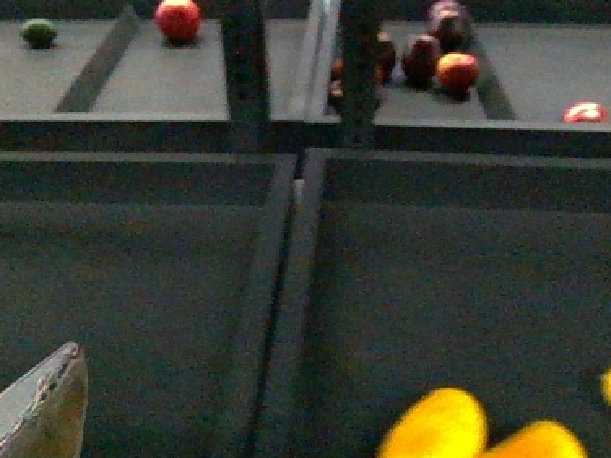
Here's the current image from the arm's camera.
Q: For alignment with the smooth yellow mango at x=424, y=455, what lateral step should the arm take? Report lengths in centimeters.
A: 8.5 cm right, more or less.
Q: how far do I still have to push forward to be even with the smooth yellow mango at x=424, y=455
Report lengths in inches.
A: I'd say 9.9 in.
